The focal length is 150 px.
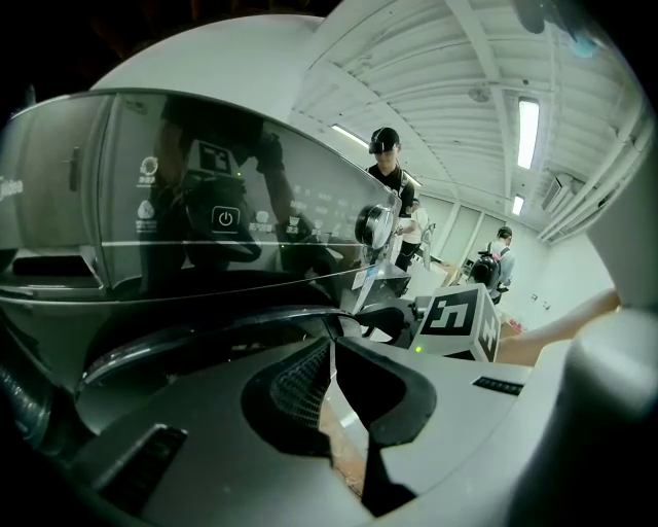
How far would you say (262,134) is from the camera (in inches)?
3.19

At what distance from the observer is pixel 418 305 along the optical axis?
0.541 feet

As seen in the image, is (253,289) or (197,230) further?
(253,289)

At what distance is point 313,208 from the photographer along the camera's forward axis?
13.7cm

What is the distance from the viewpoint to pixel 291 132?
9.3 centimetres

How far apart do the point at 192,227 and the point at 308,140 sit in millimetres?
106

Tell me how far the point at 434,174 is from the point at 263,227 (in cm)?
518.4

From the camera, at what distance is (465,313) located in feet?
0.346

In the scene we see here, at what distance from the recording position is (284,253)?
13.6cm

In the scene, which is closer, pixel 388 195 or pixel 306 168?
pixel 306 168

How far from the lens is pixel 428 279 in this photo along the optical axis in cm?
263.4

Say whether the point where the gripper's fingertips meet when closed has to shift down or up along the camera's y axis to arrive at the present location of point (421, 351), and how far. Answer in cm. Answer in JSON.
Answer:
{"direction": "down", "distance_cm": 2.6}

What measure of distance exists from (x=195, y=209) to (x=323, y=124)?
4.285 metres

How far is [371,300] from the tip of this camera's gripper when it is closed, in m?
0.595

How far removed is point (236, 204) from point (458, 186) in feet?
17.590

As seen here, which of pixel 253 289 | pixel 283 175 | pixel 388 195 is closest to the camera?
pixel 283 175

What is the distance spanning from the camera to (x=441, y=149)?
7.606 ft

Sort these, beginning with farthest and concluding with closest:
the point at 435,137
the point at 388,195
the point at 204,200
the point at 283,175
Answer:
the point at 435,137 > the point at 388,195 > the point at 283,175 > the point at 204,200

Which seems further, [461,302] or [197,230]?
[461,302]

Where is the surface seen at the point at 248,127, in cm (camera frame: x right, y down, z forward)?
(-5.2, -8.6, 7.3)

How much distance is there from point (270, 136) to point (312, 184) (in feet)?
0.166

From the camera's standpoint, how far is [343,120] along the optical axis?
2.616 m

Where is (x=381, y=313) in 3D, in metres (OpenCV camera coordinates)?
(0.082, 0.080, 0.232)

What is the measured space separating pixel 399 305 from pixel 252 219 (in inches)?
8.71

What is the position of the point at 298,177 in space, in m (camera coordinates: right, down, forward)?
(-0.025, -0.068, 0.113)

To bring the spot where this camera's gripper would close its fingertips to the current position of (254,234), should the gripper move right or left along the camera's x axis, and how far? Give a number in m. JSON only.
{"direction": "left", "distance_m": 0.065}

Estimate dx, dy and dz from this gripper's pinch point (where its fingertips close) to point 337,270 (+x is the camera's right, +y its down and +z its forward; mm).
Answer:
(2, -44, 96)
